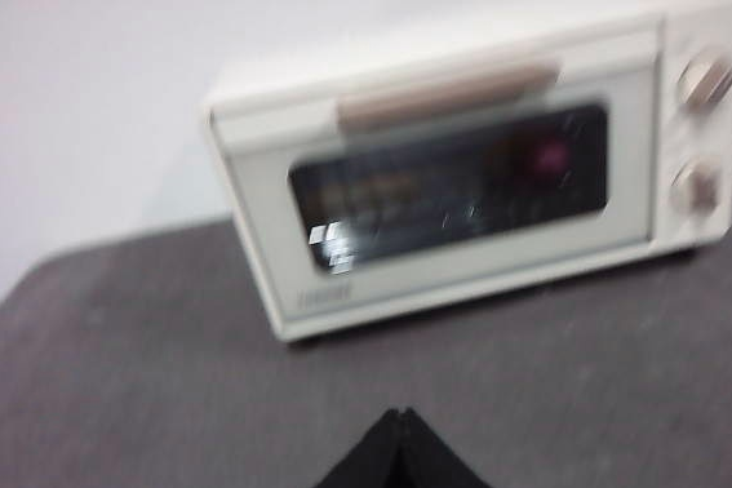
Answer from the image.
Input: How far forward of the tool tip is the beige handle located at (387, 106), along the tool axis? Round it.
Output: approximately 0.27 metres
